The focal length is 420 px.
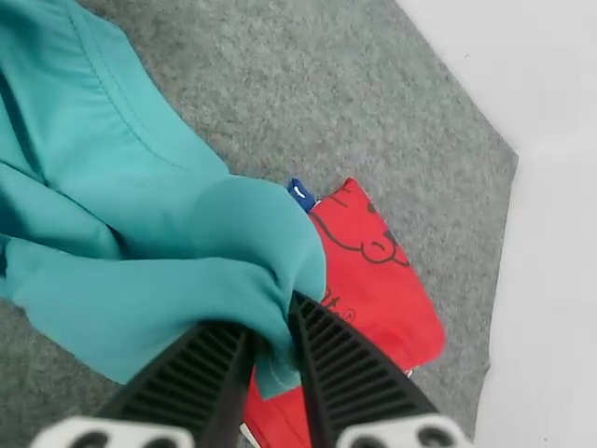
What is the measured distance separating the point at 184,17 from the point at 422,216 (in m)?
0.291

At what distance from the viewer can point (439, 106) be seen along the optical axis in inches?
19.30

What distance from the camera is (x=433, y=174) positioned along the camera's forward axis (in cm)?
46.7

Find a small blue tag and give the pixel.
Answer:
[298, 195]

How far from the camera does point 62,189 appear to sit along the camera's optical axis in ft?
0.637

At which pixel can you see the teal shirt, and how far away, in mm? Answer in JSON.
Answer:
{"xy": [113, 234], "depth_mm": 200}

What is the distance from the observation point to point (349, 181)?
12.49 inches

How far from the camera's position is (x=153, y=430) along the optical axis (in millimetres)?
72

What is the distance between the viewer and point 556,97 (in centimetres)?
49.7

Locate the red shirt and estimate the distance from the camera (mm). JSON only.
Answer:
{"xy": [373, 271], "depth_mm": 304}

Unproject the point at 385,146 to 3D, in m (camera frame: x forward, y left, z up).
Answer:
(0.418, -0.077, 0.078)

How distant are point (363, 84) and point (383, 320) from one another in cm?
22.8

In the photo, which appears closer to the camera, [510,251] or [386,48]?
[386,48]

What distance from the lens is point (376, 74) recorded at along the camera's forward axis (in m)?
0.420

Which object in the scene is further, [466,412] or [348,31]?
[466,412]

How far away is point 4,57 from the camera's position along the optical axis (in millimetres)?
190

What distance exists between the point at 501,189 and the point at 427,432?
1.825 ft

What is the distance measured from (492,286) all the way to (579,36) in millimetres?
290

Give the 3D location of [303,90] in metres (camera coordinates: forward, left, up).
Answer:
(0.354, 0.003, 0.113)

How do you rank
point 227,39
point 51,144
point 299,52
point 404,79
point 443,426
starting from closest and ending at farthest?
point 443,426
point 51,144
point 227,39
point 299,52
point 404,79
